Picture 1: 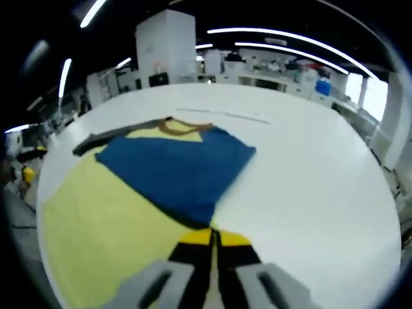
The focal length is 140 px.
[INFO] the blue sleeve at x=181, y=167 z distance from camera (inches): 7.3
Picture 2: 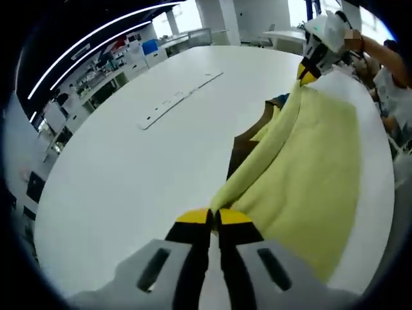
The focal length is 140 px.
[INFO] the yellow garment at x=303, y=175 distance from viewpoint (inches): 5.3
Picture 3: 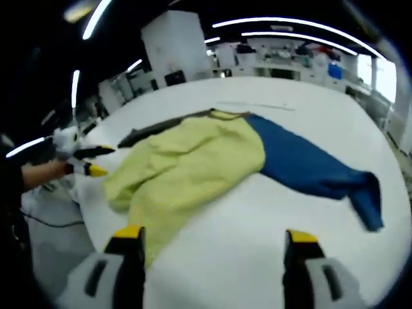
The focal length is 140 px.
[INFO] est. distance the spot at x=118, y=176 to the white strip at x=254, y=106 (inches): 17.8
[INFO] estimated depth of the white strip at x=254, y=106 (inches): 15.8
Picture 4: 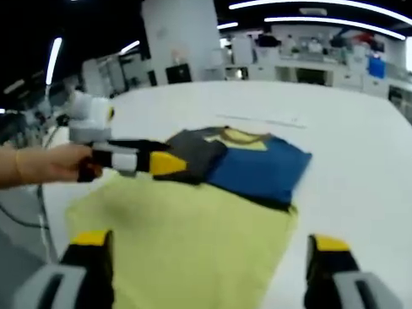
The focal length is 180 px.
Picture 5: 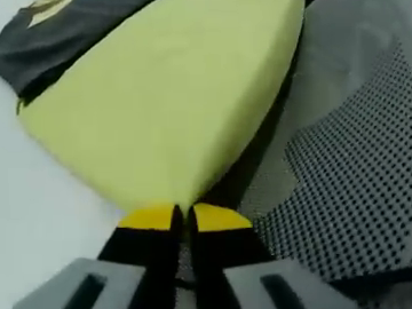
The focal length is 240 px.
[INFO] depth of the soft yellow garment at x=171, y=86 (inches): 7.5
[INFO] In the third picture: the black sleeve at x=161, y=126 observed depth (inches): 15.5
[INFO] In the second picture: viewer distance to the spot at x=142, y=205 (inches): 6.8
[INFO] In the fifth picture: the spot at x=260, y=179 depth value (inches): 7.1
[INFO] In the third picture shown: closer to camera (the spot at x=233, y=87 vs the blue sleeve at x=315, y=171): blue sleeve at x=315, y=171
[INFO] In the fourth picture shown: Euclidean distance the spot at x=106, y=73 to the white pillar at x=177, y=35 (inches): 150.8
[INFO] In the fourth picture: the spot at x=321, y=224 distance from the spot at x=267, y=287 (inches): 4.3
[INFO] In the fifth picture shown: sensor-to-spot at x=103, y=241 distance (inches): 6.6
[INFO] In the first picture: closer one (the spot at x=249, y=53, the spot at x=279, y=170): spot at x=279, y=170
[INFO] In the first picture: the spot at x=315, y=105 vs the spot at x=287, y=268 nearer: spot at x=287, y=268
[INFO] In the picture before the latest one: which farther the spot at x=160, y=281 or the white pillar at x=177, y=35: white pillar at x=177, y=35
